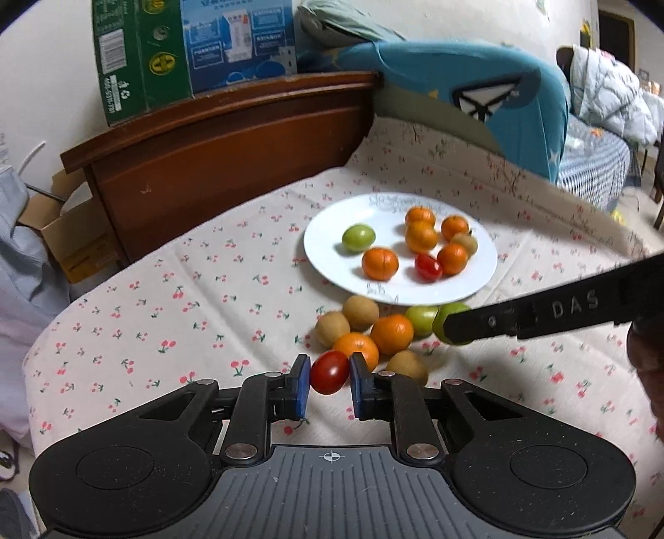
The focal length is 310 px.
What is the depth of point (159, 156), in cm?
32.7
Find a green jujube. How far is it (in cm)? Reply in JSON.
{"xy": [421, 320], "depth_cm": 22.6}
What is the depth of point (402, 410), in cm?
8.1
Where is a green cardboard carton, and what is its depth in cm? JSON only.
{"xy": [137, 58], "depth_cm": 23.1}
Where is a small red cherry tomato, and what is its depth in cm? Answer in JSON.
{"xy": [329, 372], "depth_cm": 14.2}
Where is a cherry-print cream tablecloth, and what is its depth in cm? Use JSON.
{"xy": [166, 315], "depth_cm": 26.1}
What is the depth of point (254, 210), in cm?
39.7
